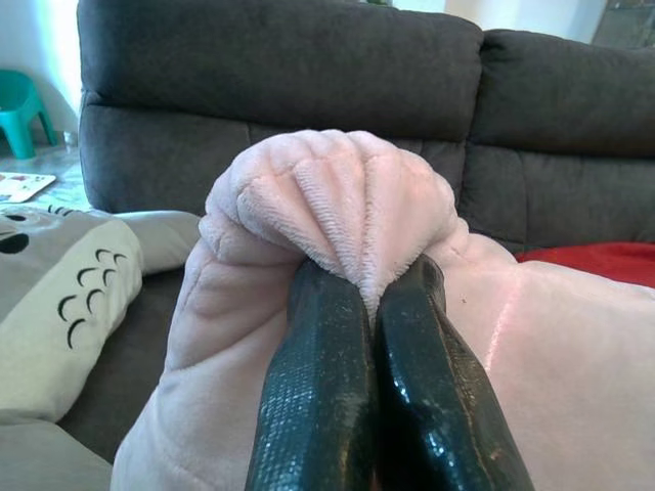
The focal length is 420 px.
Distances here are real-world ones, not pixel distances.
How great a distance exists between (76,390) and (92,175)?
43.1 centimetres

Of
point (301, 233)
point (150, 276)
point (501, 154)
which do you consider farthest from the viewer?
point (501, 154)

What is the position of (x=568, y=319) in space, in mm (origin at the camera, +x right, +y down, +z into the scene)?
(64, 21, 111)

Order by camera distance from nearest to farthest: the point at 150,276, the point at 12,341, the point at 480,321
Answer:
the point at 480,321, the point at 12,341, the point at 150,276

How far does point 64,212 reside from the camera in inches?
19.65

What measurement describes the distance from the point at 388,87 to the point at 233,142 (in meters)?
0.28

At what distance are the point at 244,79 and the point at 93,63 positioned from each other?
0.23 m

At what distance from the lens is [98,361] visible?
424 millimetres

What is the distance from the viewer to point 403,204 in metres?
0.09

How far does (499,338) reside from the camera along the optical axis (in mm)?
107

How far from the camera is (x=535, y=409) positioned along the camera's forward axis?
0.10 metres

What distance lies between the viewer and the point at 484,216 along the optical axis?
2.670 ft

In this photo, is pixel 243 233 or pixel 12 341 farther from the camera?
pixel 12 341

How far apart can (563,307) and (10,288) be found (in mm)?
420

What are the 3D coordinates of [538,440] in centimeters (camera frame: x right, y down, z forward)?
(4.8, 4.7, 9.6)

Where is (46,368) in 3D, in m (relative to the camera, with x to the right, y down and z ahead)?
(-0.229, 0.103, 0.328)

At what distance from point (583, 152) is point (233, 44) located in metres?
0.70

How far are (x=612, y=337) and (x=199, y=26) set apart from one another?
0.68 meters

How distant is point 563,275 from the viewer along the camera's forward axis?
0.411 feet

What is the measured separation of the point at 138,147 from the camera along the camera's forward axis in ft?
2.15

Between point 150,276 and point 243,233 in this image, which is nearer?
point 243,233

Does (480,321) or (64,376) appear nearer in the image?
(480,321)

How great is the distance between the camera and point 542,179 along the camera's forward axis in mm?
820
